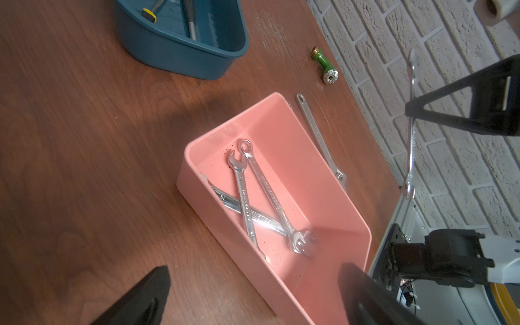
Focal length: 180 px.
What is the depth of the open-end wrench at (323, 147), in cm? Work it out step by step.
Physical span ≈ 22.1 cm
Edge pixels: (296, 95), (345, 188)
Span in the image = √((345 − 296)² + (188 − 95)²) = 105 px
Distance from the camera = focal length × physical span ÷ span in the image = 180 × 22.1 ÷ 105 = 37.9 cm
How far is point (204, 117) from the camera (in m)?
0.26
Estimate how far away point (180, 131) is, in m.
0.23
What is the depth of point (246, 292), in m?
0.22
